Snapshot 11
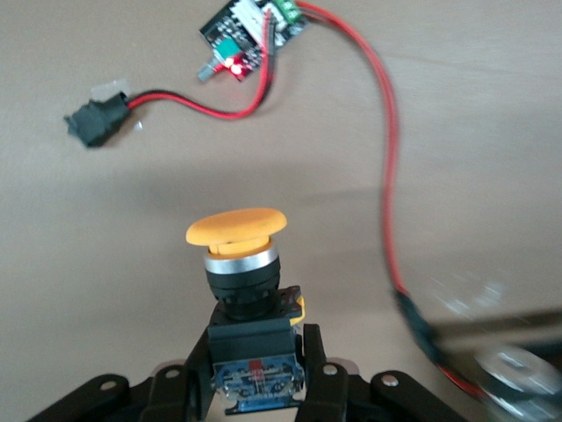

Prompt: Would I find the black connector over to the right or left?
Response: left

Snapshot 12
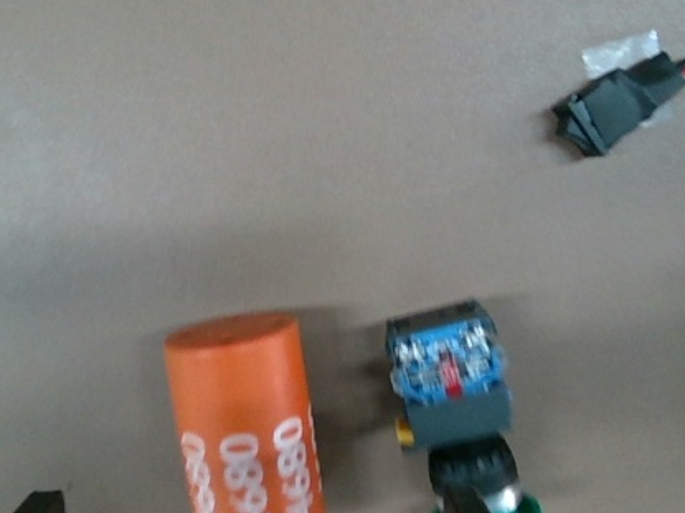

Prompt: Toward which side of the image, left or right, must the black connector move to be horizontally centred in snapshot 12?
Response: left

